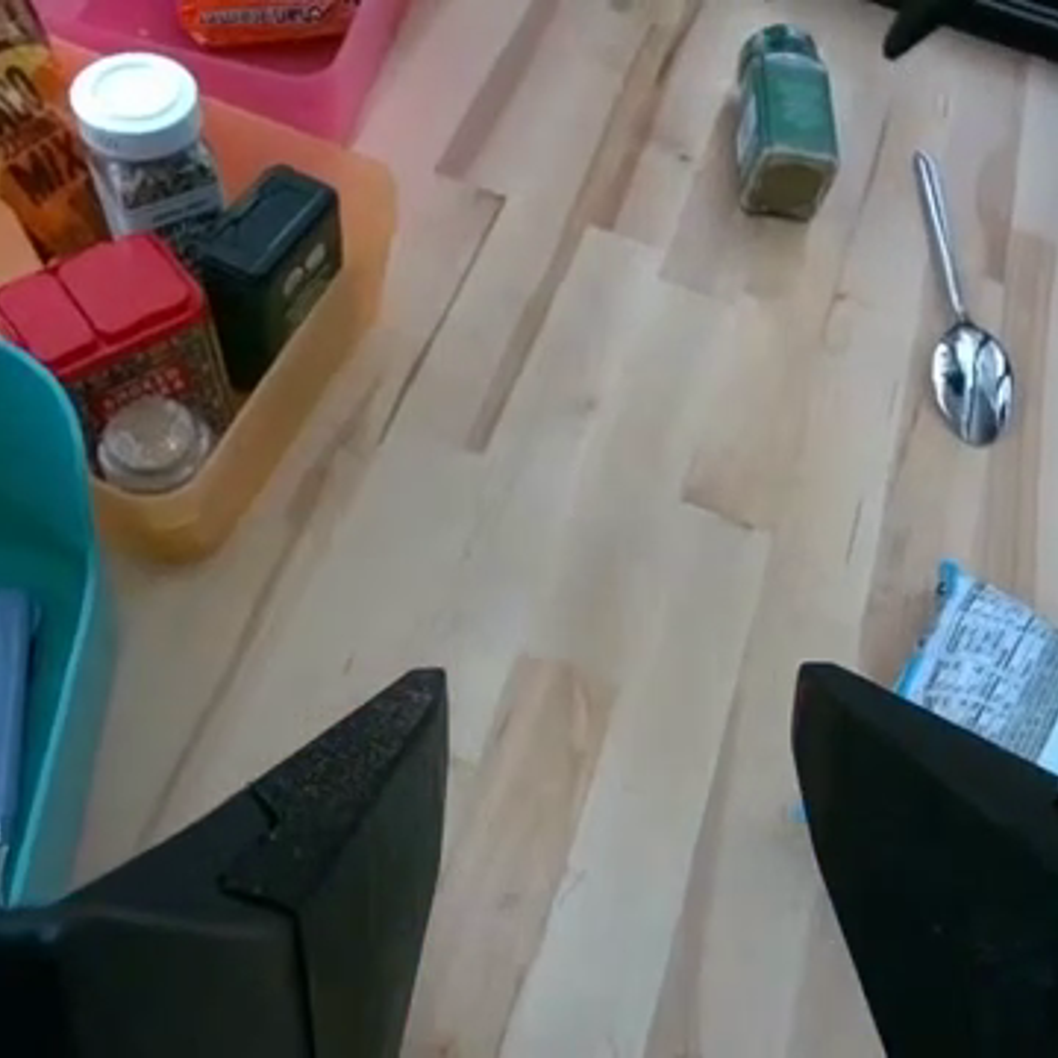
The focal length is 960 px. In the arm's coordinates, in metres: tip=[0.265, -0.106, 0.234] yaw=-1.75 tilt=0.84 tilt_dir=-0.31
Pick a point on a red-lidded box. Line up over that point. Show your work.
Red-lidded box: pixel (107, 312)
Where the gripper would land: (465, 926)
Error right in the picture ≈ -0.139 m
Error up in the picture ≈ 0.188 m
Picture right, in the arm's axes = (cos(yaw), sin(yaw)) = (cos(-1.75), sin(-1.75)) = (-0.178, -0.984)
Picture up, in the arm's axes = (-sin(yaw), cos(yaw)) = (0.984, -0.178)
Move = error right × picture right + error up × picture up = -0.139 × (-0.178, -0.984) + 0.188 × (0.984, -0.178) = (0.210, 0.103) m
Goal = tip + move = (0.265, -0.106) + (0.210, 0.103) = (0.475, -0.003) m
Length of the move = √(0.210² + 0.103²) = 0.234 m
Already lined up (within 0.02 m)? 0.234 ≥ 0.02, so no
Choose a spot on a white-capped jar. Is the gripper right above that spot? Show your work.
White-capped jar: pixel (133, 89)
Where the gripper would land: (465, 926)
Error right in the picture ≈ -0.141 m
Error up in the picture ≈ 0.273 m
Picture right, in the arm's axes = (cos(yaw), sin(yaw)) = (cos(-1.75), sin(-1.75)) = (-0.178, -0.984)
Picture up, in the arm's axes = (-sin(yaw), cos(yaw)) = (0.984, -0.178)
Move = error right × picture right + error up × picture up = -0.141 × (-0.178, -0.984) + 0.273 × (0.984, -0.178) = (0.294, 0.090) m
Goal = tip + move = (0.265, -0.106) + (0.294, 0.090) = (0.559, -0.016) m
Length of the move = √(0.294² + 0.090²) = 0.307 m
Lined up (within 0.02 m)? 0.307 ≥ 0.02, so no
